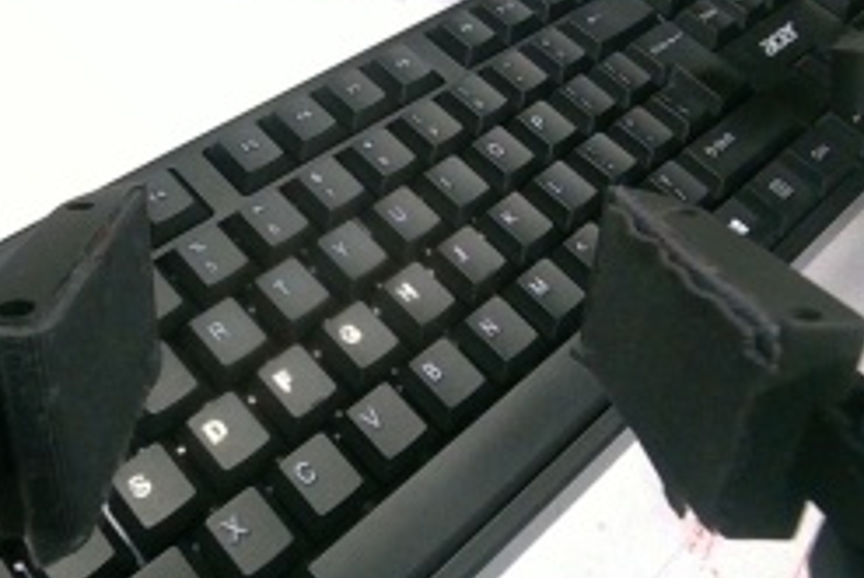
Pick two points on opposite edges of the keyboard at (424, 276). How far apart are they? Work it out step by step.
Physical size ≈ 12.7 cm
Edge pixels: (256, 108), (600, 452)
Size in the image = √((600 - 256)² + (452 - 108)²) = 486 px
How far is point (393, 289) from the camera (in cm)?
18.1
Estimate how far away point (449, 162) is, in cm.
20.4
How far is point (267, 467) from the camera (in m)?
0.16
